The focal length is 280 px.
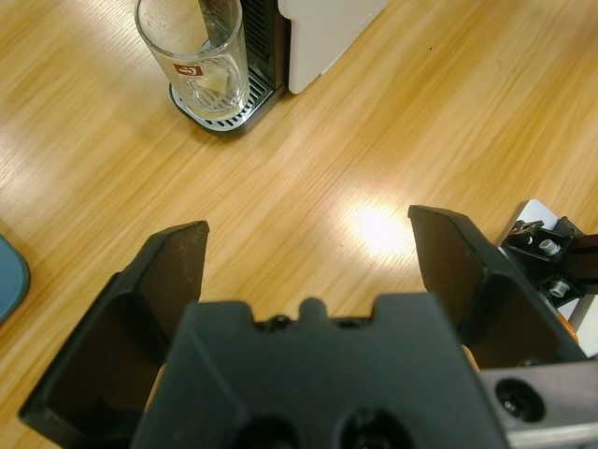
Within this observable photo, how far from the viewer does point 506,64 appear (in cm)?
34.0

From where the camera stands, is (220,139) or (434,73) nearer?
(220,139)

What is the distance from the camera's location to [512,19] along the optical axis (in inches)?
13.82

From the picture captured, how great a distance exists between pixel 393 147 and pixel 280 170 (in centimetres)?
13.0

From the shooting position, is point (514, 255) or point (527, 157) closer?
point (514, 255)

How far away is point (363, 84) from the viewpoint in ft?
1.03

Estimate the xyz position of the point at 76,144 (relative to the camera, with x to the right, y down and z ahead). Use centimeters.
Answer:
(-22.7, -9.7, 27.2)

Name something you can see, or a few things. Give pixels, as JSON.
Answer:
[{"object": "glass", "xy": [192, 55]}]

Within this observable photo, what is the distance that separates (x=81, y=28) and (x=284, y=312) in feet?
1.22

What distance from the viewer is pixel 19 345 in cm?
24.4

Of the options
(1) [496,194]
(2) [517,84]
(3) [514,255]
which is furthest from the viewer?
(2) [517,84]

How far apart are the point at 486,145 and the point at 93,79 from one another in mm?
435

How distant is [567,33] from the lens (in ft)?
1.18

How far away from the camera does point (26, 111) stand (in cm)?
27.0

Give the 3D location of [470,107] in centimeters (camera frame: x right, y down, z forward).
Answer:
(19.5, -16.0, 32.7)

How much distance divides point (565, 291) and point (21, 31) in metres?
0.63

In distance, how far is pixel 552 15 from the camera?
0.36 metres

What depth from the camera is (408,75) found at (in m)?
0.32
